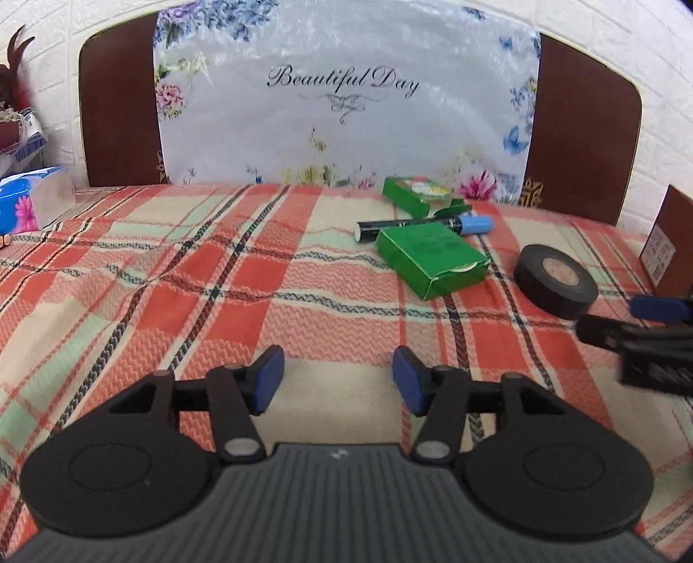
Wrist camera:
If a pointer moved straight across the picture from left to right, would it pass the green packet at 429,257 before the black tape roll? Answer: yes
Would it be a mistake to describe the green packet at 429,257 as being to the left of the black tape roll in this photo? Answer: no
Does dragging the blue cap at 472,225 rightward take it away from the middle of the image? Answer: yes
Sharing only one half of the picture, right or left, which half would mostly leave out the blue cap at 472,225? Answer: left
